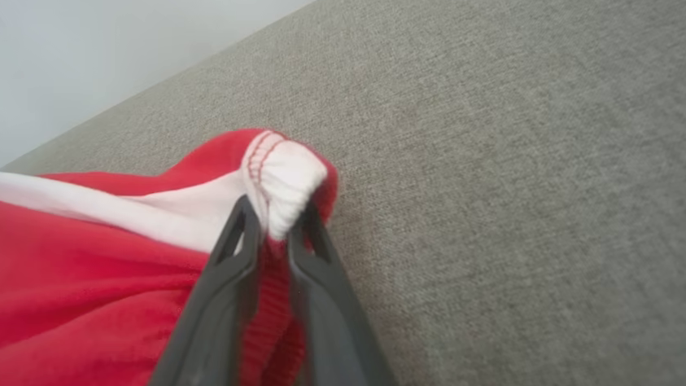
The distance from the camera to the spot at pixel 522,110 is 13 cm.
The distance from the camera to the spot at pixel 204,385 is 6 cm.
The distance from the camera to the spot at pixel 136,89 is 48 cm.
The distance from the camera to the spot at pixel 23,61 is 44 cm.
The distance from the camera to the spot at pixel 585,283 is 9 cm.
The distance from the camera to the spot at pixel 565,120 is 12 cm.
